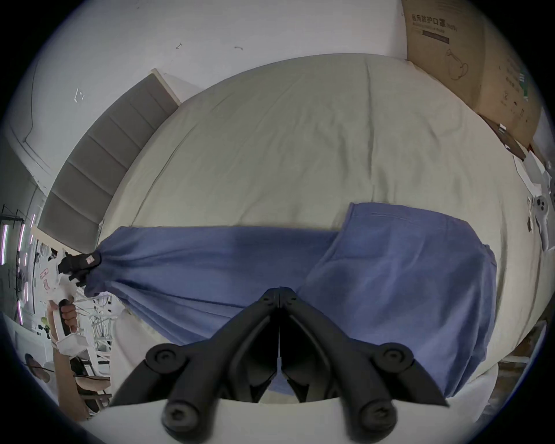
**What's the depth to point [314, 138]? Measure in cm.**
About 22.9 cm.

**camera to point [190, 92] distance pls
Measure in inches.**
31.6 in from the camera.

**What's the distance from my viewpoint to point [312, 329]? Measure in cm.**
About 6.1 cm.

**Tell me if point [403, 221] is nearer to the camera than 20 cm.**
Yes.

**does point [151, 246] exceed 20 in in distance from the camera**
No.

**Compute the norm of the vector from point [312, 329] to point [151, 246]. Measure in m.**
About 0.288 m, straight-line.

